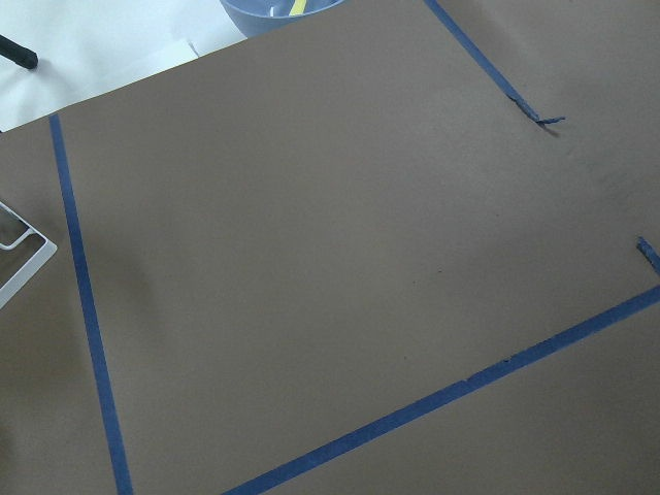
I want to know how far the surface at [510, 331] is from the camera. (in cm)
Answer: 33.7 centimeters
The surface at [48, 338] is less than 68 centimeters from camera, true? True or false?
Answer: true
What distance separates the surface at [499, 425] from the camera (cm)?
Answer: 31.0 centimeters
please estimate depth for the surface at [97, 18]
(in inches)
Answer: 27.6 inches
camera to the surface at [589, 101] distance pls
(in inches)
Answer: 16.6 inches
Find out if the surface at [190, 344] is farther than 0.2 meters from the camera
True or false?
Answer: true
